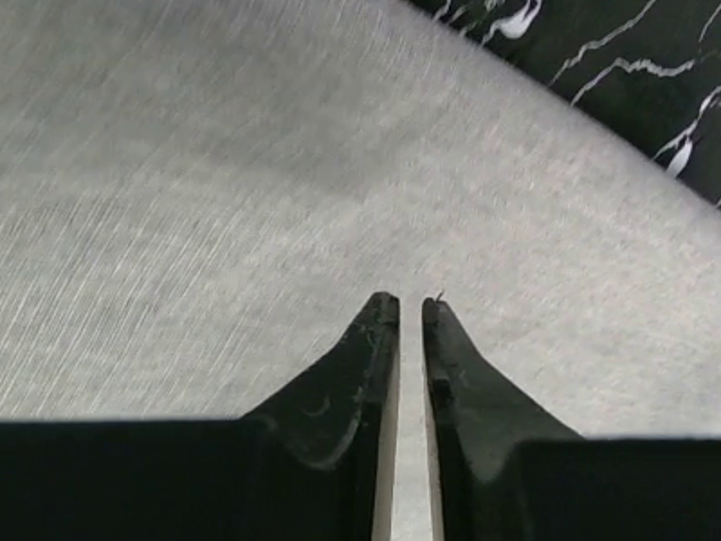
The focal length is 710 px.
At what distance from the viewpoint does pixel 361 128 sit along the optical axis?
16.2cm

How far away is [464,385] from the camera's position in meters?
0.095

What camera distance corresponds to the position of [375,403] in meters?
0.089

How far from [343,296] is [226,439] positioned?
164mm

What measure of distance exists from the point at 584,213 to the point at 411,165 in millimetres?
75

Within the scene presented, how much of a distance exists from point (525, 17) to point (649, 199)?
0.320ft

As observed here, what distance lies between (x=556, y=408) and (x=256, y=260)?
17.5 cm

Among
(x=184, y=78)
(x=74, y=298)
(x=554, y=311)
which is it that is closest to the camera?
(x=184, y=78)

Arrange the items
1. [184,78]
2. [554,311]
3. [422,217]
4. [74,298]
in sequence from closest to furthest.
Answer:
[184,78] → [74,298] → [422,217] → [554,311]

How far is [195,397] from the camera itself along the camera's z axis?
200mm

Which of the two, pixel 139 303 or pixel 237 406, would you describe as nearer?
pixel 139 303

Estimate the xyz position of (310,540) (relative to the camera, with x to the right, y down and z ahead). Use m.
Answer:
(-0.002, 0.012, 0.033)

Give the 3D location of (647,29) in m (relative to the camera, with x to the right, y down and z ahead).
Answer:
(0.079, -0.066, 0.183)

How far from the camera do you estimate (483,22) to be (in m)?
0.160

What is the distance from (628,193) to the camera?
22.4 cm

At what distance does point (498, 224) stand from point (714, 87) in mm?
84

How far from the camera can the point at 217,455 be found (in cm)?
3.4

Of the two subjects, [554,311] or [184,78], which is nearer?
[184,78]

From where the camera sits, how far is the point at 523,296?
9.30 inches

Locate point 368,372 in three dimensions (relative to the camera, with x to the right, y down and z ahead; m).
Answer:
(0.001, 0.014, 0.100)

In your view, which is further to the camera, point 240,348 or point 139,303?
point 240,348

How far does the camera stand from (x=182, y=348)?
18.6 cm

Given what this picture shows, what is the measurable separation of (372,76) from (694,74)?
0.112 meters
